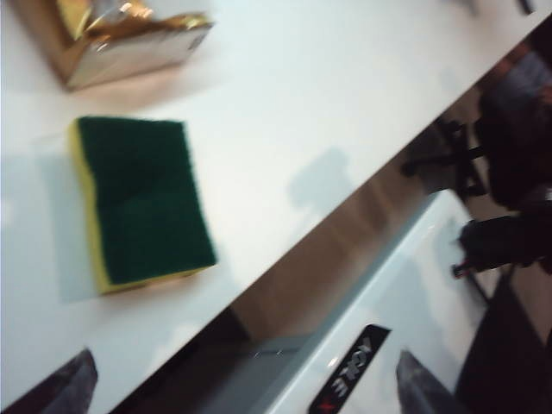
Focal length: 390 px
| sensor-to-sponge near (148, 235) distance | 236 millimeters |
| the sponge near (148, 235) span across | 66 millimeters |
| object length the sponge near (148, 235) | 102 millimeters |
